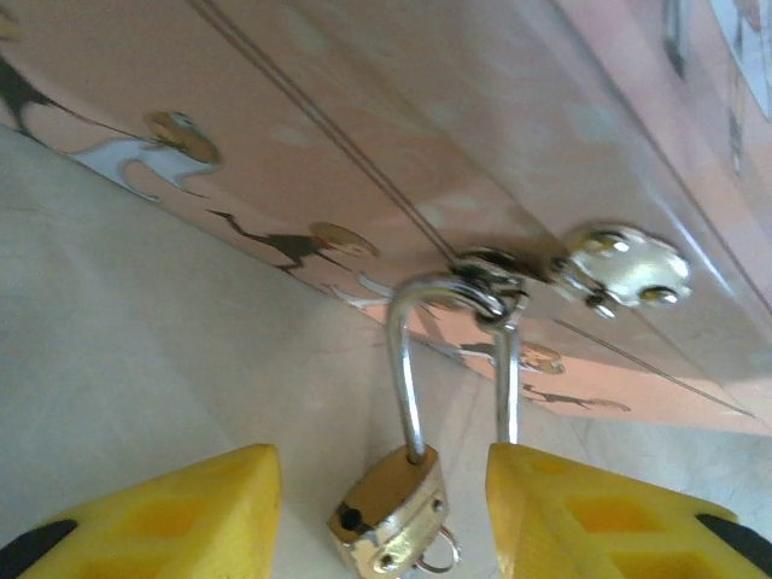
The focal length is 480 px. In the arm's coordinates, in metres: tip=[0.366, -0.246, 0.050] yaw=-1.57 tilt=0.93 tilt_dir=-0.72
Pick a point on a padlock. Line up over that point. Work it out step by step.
Padlock: pixel (390, 518)
Where the gripper would land: (303, 454)
Gap right in the image ≈ 0.010 m
Gap up in the image ≈ -0.012 m
Image right, in the arm's axes = (cos(yaw), sin(yaw)) = (cos(-1.57), sin(-1.57)) = (0.001, -1.000)
Image up, in the arm's axes = (-sin(yaw), cos(yaw)) = (1.000, 0.001)
Move = gap right · image right + gap up · image up = 0.010 · (0.001, -1.000) + (-0.012) · (1.000, 0.001) = (-0.012, -0.010) m
Goal = tip + move = (0.366, -0.246) + (-0.012, -0.010) = (0.354, -0.256) m
Distance to move = √((-0.012)² + (-0.010)²) = 0.016 m
Lined up before the move (within 0.02 m)? 0.016 < 0.02, so yes
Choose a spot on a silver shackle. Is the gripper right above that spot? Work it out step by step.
Silver shackle: pixel (486, 286)
Where the gripper would land: (303, 454)
Gap right in the image ≈ -0.002 m
Gap up in the image ≈ 0.032 m
Image right, in the arm's axes = (cos(yaw), sin(yaw)) = (cos(-1.57), sin(-1.57)) = (0.001, -1.000)
Image up, in the arm's axes = (-sin(yaw), cos(yaw)) = (1.000, 0.001)
Move = gap right · image right + gap up · image up = -0.002 · (0.001, -1.000) + 0.032 · (1.000, 0.001) = (0.032, 0.002) m
Goal = tip + move = (0.366, -0.246) + (0.032, 0.002) = (0.398, -0.244) m
Distance to move = √(0.032² + 0.002²) = 0.032 m
Lined up (within 0.02 m)? 0.032 ≥ 0.02, so no
